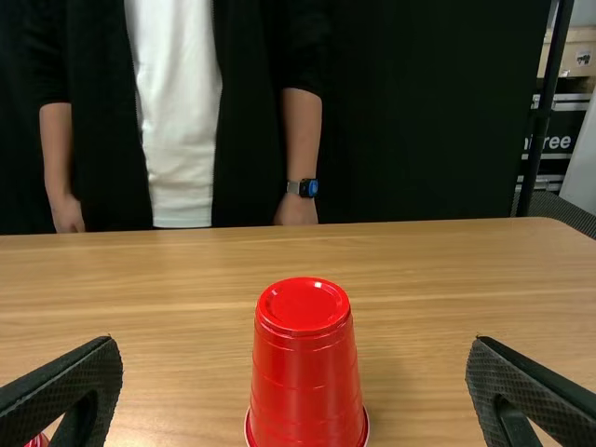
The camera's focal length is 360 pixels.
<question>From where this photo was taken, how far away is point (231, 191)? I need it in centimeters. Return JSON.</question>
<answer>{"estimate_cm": 65.6}</answer>
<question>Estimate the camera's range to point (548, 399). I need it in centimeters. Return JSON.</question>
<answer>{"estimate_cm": 6.4}</answer>
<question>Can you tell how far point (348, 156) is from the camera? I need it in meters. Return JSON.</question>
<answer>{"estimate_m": 0.796}</answer>
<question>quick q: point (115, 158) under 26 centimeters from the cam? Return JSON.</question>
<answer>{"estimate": false}</answer>
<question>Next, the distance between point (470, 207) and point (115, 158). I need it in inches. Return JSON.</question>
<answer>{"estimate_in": 30.4}</answer>
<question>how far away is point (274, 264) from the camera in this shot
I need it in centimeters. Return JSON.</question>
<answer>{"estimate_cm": 51.5}</answer>
